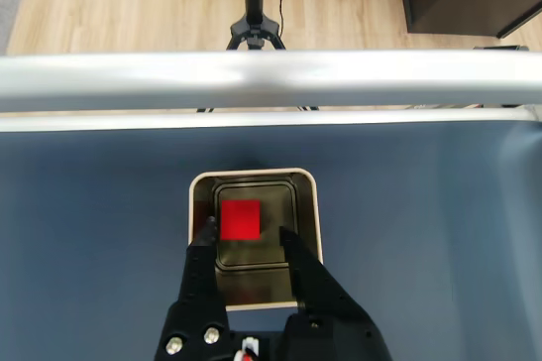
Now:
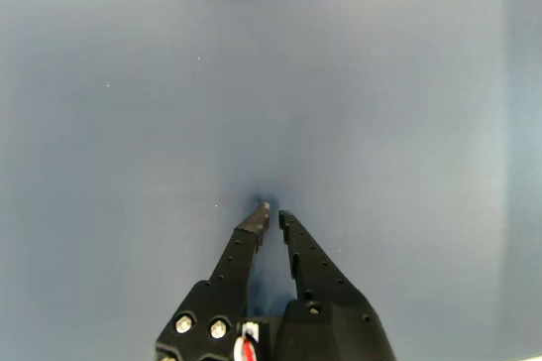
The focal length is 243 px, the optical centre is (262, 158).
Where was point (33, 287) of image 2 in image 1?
out of view
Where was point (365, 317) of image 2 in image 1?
on the gripper
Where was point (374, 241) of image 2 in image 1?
out of view
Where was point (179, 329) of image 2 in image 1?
on the gripper
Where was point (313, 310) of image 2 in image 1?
on the gripper
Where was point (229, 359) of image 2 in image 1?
on the gripper
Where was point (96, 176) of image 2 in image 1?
out of view
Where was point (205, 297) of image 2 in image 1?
on the gripper
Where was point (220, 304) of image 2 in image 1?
on the gripper
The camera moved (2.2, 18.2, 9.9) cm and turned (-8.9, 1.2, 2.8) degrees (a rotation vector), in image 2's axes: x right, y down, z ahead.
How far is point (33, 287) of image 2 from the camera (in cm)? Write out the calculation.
In image 1: out of view, so can't triangulate
Estimated depth ≈ 15.5 cm
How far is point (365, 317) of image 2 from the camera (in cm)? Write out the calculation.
In image 1: it moves with the camera, so can't triangulate
Estimated depth ≈ 7.8 cm
